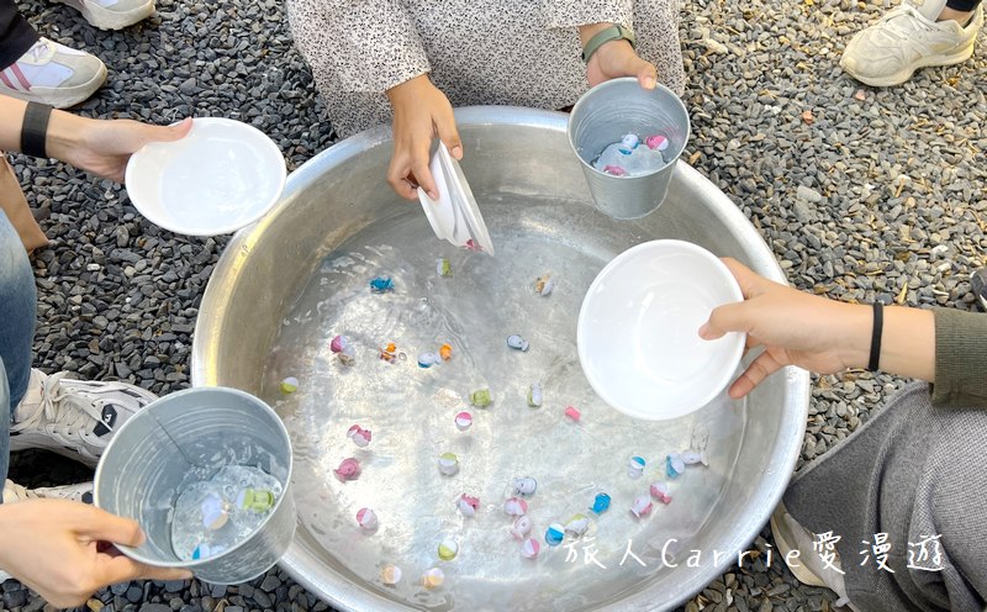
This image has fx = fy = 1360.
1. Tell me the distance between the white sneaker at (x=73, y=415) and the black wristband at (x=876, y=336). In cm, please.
Roughly 70.9cm.
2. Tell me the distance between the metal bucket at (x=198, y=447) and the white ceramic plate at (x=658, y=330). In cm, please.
Roughly 39.6cm.
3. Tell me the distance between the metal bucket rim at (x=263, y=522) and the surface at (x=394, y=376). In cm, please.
Roughly 39.0cm.
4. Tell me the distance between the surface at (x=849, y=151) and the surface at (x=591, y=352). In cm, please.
Roughly 49.2cm.
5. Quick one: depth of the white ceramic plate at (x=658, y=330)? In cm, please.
Roughly 116.4cm.
